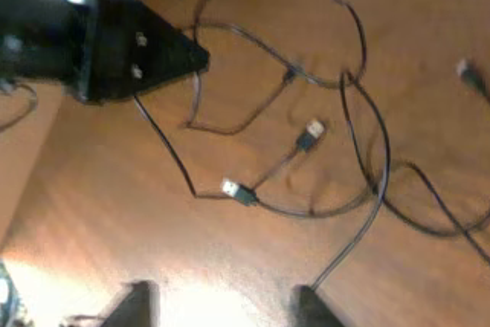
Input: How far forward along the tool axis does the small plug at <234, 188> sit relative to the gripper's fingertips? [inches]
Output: Around 14.6 inches.
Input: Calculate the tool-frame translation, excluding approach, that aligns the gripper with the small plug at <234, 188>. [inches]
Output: Right: 0.2 inches, then down: 8.0 inches.
